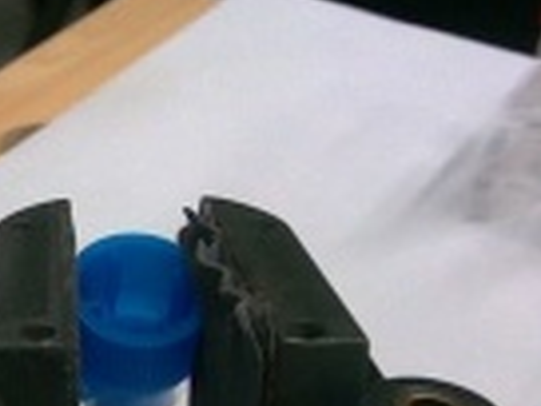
the spot at (153, 121) distance from lens (millimeters) ... 559
the spot at (5, 9) depth from viewpoint (millimeters) ... 1953
distance from camera to the spot at (300, 69) (millimeters) ... 621
nearer item, the spot at (503, 372) vs the spot at (81, 177) ... spot at (503, 372)
the spot at (153, 153) distance from viewpoint (millimeters) ... 533
